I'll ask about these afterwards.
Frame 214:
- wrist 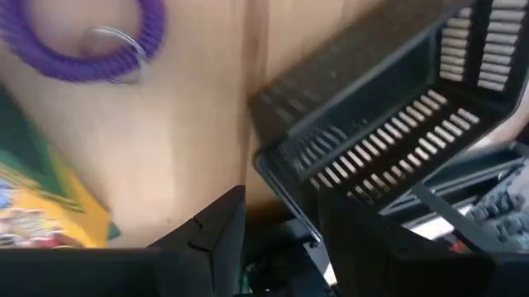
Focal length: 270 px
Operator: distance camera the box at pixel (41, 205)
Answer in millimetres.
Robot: 103 mm
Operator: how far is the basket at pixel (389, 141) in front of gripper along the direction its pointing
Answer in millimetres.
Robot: 77 mm
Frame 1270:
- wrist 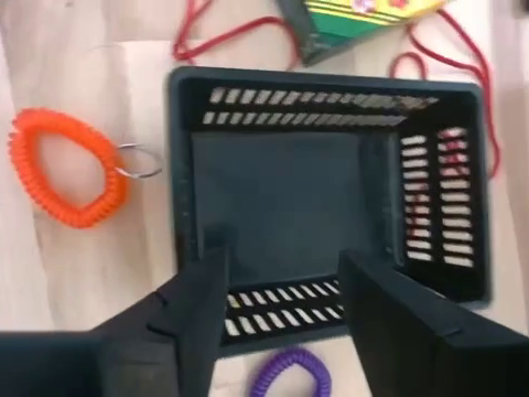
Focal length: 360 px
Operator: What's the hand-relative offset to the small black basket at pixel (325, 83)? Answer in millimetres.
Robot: right: 18 mm / up: 50 mm / forward: 59 mm
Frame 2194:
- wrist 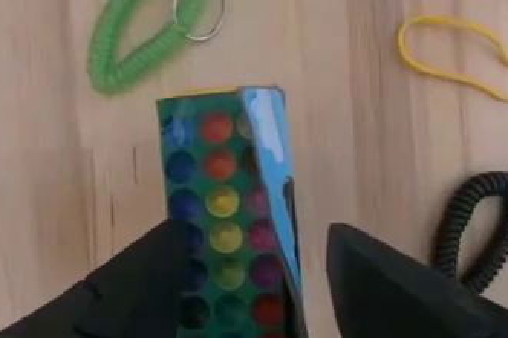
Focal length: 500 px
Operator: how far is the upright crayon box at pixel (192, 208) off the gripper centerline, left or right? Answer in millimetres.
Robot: left: 16 mm
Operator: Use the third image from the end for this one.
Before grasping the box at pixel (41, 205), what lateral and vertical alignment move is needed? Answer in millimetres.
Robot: left: 97 mm / down: 1 mm
